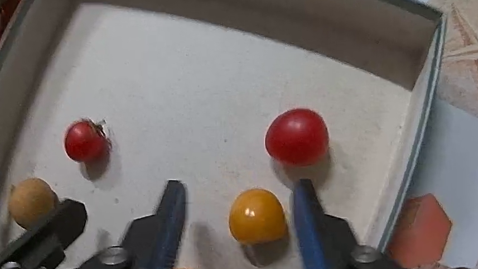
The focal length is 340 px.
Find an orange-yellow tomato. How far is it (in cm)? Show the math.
Position in the image: (256, 217)
Endpoints: (229, 220), (283, 211)
Size in pixels = √((283 - 229)² + (220 - 211)²) = 55 px
True size ≈ 2.1 cm
Distance = focal length × true size / size in pixels = 340 × 2.1 / 55 = 13.0 cm
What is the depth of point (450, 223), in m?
0.118
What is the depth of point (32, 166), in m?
0.174
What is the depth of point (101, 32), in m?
0.184
